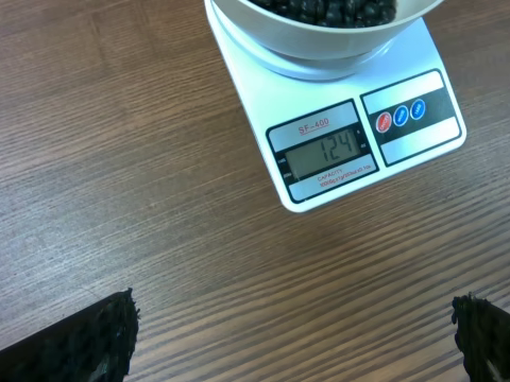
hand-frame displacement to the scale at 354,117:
Right by 3.5 cm, up by 1.2 cm, forward by 17.3 cm.
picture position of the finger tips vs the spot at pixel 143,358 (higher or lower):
Higher.
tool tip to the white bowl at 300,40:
13.7 cm.
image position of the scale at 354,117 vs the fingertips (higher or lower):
Higher.
